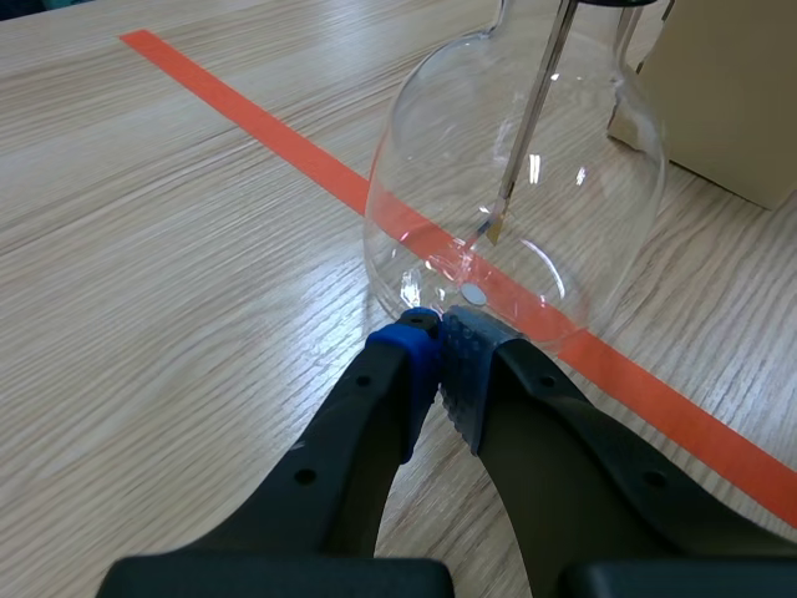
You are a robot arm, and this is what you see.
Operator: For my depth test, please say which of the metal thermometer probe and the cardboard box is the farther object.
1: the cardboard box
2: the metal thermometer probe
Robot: 1
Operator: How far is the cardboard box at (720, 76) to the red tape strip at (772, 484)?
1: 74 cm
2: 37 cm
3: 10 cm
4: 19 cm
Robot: 4
